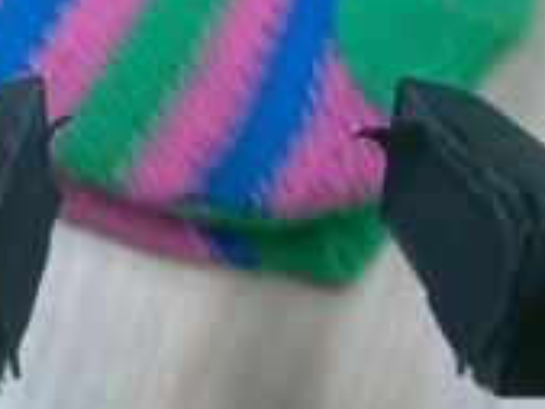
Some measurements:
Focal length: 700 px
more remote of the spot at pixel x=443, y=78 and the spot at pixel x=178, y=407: the spot at pixel x=443, y=78
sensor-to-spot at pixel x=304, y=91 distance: 16.0 centimeters
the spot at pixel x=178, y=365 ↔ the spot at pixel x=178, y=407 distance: 0.8 centimeters
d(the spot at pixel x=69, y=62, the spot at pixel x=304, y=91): 5.5 centimeters
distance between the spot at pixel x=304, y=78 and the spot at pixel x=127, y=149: 4.4 centimeters
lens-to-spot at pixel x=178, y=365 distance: 14.3 centimeters
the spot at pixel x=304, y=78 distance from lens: 16.1 centimeters
